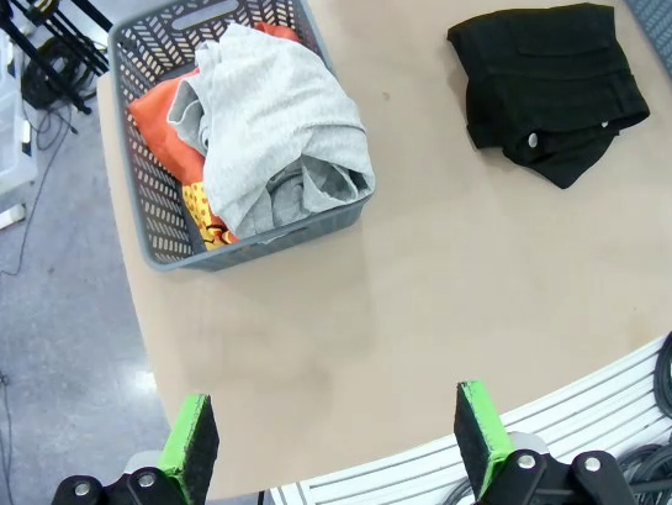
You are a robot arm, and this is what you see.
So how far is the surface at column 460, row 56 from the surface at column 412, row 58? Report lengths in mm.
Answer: 69 mm
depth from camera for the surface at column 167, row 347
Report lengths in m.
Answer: 0.506 m
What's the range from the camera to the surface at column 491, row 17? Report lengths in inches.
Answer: 19.2 in
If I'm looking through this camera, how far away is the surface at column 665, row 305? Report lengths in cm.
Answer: 48.2 cm
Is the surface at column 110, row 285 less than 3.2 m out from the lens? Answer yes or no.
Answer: yes
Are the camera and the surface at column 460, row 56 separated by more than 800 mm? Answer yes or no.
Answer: no
